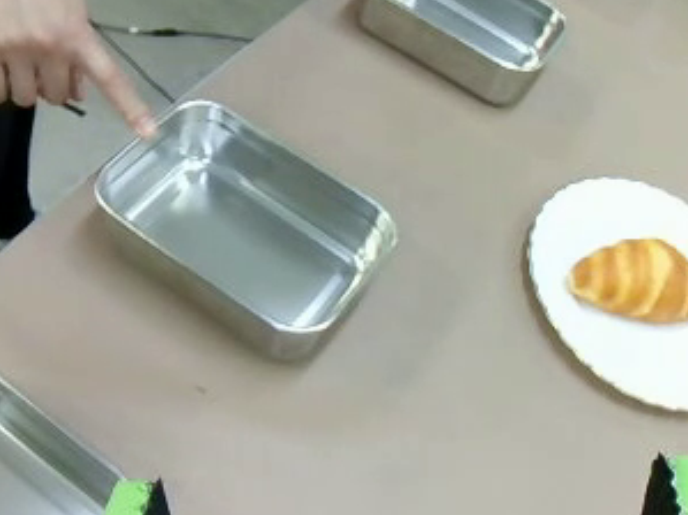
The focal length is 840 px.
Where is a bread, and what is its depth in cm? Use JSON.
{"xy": [647, 281], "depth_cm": 61.1}
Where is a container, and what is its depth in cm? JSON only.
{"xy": [210, 286], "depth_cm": 50.9}
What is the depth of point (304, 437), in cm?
52.1
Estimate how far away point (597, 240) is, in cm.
66.8
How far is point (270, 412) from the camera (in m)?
0.525
